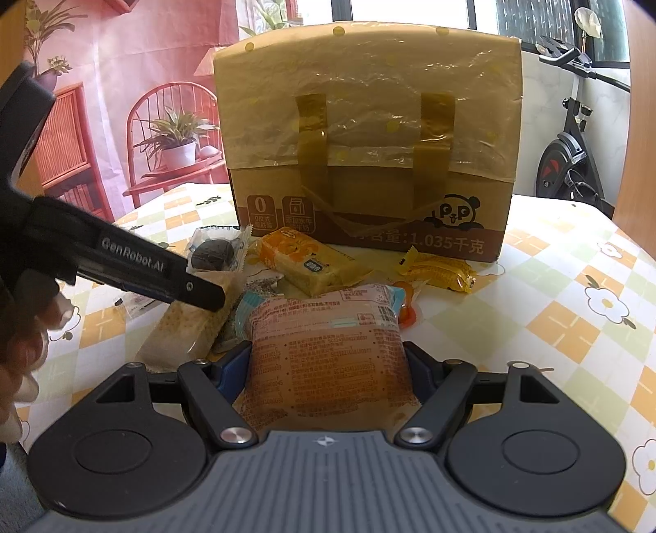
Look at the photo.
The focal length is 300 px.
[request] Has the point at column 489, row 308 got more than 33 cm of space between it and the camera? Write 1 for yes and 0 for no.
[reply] 0
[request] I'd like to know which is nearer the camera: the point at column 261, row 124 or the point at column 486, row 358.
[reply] the point at column 486, row 358
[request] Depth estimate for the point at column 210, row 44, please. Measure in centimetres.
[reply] 84.9 cm
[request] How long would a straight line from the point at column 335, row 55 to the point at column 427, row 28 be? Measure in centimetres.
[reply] 8.0 cm
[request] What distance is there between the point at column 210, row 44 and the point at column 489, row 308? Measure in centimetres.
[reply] 121.3 cm
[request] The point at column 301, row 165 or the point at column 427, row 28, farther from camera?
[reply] the point at column 301, row 165
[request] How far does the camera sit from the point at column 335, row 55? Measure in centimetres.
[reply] 20.6 cm
